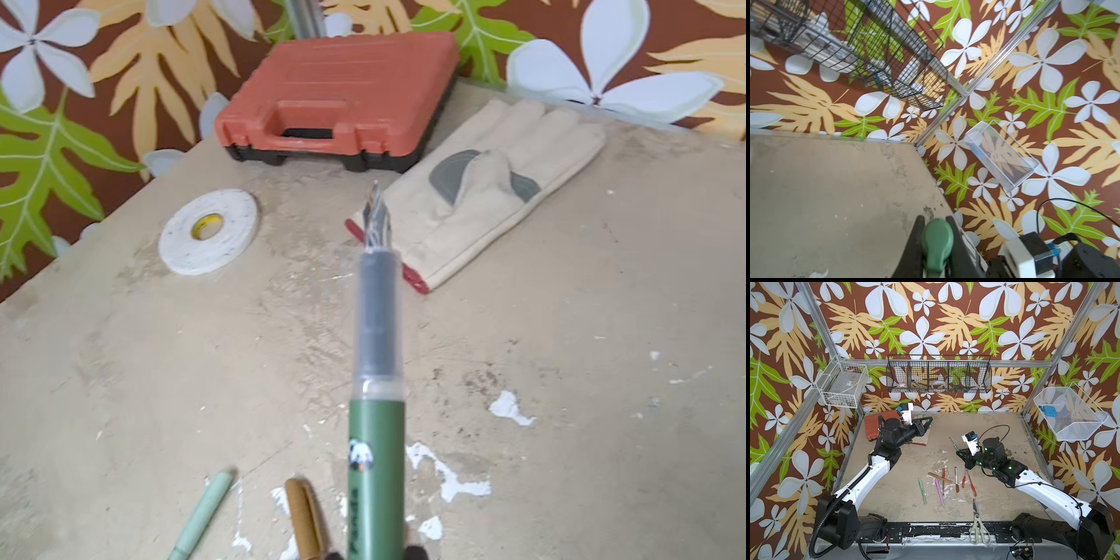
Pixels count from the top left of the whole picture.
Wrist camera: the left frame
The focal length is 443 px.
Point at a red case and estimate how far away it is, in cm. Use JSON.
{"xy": [340, 100], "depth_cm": 50.0}
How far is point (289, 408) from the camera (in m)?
0.37
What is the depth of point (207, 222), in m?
0.53
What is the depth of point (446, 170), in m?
0.46
